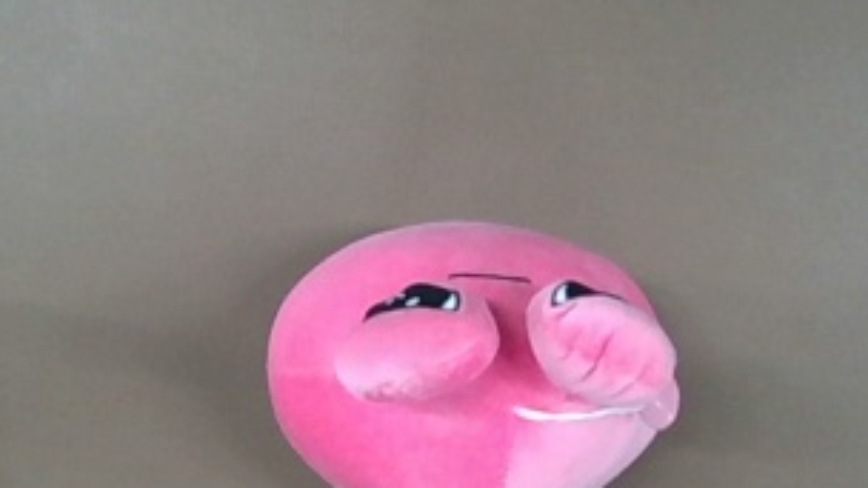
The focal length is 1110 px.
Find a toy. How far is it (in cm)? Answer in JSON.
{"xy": [469, 369], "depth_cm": 39.7}
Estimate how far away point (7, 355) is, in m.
0.60
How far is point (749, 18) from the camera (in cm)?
56.3
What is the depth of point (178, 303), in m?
0.59
